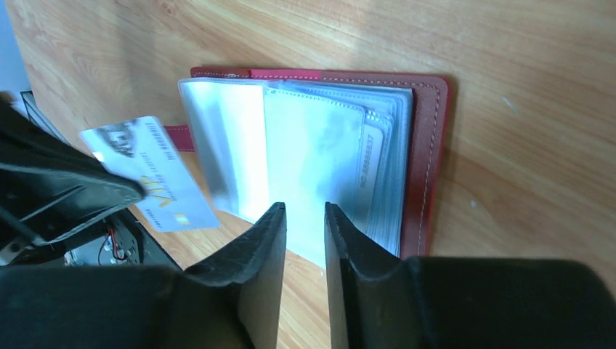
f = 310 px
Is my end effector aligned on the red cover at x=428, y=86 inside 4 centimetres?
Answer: no
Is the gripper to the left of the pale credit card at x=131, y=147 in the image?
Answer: no
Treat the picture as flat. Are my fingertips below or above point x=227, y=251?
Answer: above
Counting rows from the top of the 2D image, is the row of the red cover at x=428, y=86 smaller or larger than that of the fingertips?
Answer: smaller
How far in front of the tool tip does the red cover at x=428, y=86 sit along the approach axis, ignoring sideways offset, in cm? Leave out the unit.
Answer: 1.6
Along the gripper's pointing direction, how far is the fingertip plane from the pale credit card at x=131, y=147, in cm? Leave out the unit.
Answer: 4.7
